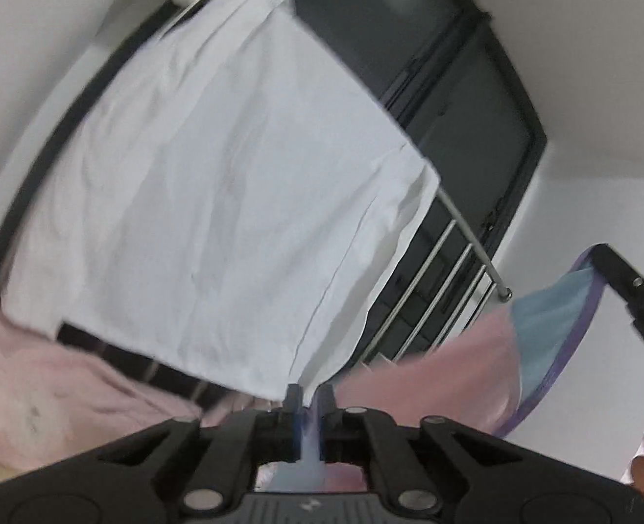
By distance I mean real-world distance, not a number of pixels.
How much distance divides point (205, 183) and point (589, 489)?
0.669m

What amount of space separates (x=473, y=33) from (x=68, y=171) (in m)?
1.294

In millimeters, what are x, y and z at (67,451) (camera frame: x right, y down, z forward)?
(-369, 260, 374)

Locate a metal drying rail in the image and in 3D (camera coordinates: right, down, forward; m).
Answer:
[470, 235], at (0.471, -0.093, 1.087)

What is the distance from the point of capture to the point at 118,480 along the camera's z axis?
5.5 centimetres

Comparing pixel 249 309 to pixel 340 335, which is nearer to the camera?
pixel 249 309

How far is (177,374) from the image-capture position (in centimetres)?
75.1

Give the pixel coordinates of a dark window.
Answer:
[468,99]

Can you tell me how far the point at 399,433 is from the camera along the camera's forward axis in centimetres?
8.3

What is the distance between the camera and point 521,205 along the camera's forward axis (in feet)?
4.503

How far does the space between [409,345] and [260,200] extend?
0.705 m

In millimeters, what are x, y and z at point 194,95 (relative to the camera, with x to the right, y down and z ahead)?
(-219, -298, 564)

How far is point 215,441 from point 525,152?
1667mm

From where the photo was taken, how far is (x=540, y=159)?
4.600ft

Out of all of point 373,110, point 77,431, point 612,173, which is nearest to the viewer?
point 77,431

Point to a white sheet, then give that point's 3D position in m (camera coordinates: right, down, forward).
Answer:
(214, 172), at (-0.196, -0.167, 0.636)

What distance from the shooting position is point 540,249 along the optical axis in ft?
4.089

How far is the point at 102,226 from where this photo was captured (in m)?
0.538

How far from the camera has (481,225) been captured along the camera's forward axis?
1288 mm

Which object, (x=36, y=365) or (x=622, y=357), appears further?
(x=622, y=357)
